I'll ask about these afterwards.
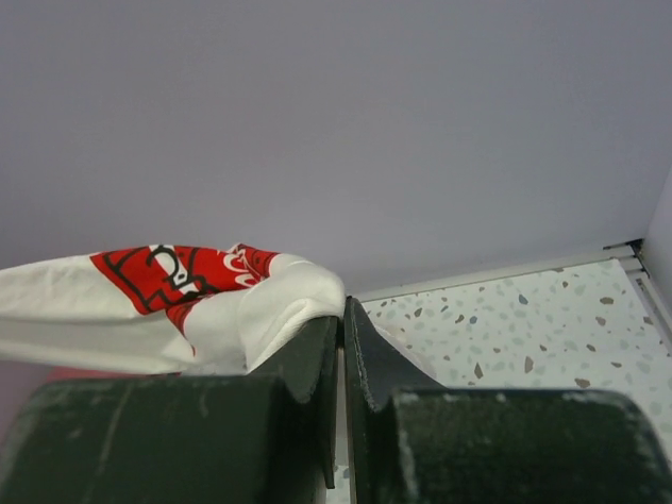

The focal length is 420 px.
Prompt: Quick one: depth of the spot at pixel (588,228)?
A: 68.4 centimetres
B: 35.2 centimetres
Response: A

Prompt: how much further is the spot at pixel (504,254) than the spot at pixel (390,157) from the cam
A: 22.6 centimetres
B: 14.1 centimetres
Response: B

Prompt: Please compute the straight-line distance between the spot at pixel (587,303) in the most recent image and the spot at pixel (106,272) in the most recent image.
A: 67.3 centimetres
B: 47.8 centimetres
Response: A

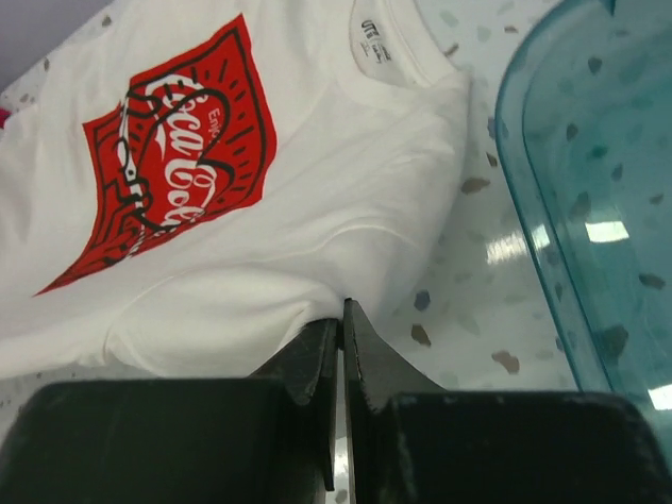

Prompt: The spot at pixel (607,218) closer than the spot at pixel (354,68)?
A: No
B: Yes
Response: B

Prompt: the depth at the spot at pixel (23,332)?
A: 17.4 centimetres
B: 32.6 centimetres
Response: B

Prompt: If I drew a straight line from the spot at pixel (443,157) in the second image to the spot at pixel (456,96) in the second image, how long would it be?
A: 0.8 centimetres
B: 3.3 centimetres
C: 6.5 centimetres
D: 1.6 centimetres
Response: C

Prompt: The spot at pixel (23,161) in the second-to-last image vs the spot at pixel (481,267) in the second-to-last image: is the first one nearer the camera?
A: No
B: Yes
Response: B

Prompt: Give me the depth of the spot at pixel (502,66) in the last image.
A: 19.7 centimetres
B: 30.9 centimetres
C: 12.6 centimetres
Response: B

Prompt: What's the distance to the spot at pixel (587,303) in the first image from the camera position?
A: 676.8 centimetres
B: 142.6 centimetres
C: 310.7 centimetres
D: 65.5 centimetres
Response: D

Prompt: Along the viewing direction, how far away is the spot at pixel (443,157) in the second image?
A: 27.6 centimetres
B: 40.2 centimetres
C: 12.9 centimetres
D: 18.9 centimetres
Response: A

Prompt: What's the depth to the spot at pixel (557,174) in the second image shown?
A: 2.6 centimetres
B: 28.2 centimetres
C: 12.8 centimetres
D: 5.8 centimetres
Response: B

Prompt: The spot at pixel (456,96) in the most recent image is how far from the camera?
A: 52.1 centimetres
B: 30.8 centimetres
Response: B

